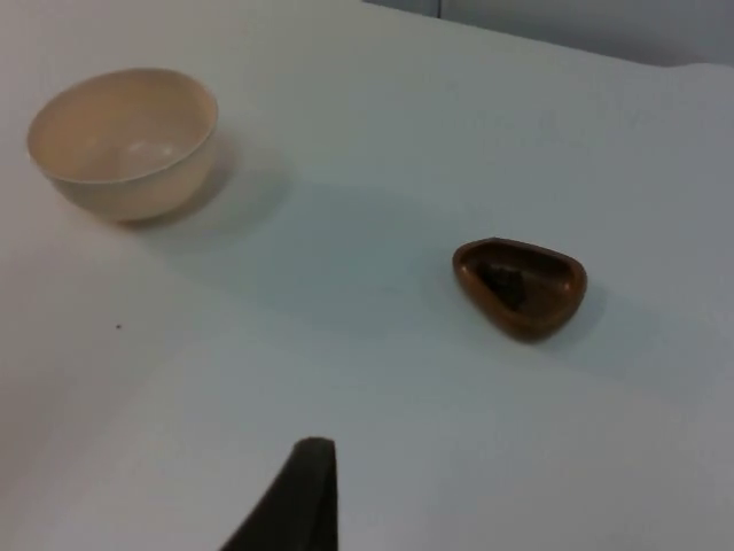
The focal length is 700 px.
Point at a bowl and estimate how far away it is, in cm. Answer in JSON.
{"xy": [123, 138], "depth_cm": 61.0}
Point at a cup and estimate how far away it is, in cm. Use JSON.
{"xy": [521, 285], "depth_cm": 49.9}
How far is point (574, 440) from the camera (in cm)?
42.8
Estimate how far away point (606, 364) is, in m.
0.463
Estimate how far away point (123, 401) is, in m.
0.460
